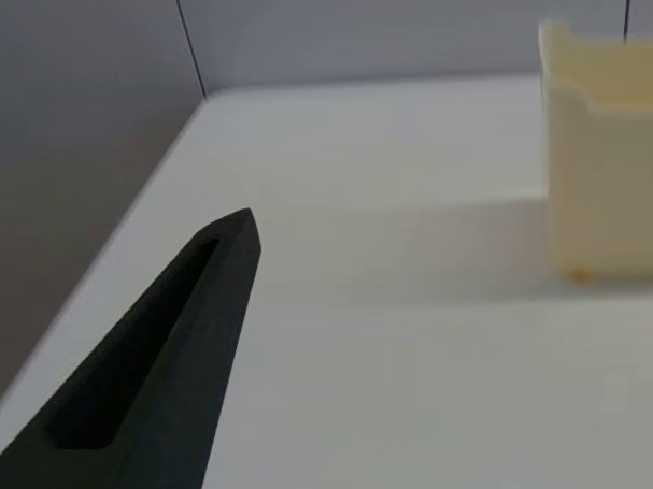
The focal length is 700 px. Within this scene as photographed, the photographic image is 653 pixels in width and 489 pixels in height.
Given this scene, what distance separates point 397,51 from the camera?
2.133 feet

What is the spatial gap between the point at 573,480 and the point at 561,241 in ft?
0.48

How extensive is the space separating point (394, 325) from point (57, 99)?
19.14 inches

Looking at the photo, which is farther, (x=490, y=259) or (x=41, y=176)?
(x=41, y=176)

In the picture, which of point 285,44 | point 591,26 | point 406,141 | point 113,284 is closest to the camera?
point 113,284

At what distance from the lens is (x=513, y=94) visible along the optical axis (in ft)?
1.99

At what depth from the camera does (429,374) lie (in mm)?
353

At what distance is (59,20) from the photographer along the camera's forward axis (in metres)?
0.69

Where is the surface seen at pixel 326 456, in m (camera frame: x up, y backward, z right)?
(-0.098, -0.326, 0.001)

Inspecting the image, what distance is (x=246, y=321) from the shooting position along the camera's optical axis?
416 mm

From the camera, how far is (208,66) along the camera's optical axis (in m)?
0.69

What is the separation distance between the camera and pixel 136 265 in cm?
48.4

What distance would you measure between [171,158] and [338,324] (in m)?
0.27

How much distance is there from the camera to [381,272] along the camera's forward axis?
0.43 meters

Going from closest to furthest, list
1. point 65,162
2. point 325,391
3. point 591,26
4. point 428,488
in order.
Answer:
point 428,488
point 325,391
point 591,26
point 65,162

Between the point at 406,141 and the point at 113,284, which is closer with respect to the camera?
the point at 113,284

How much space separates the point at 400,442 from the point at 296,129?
35.0 centimetres

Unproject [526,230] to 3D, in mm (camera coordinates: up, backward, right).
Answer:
(9, -438, 130)

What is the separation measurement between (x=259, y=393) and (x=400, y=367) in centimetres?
7.3

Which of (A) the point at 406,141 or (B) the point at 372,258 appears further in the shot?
(A) the point at 406,141

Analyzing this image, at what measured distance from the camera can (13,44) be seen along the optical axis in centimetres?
70.7

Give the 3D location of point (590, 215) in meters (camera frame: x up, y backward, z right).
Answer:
(0.016, -0.363, 0.144)

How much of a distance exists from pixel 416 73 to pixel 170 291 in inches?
23.28
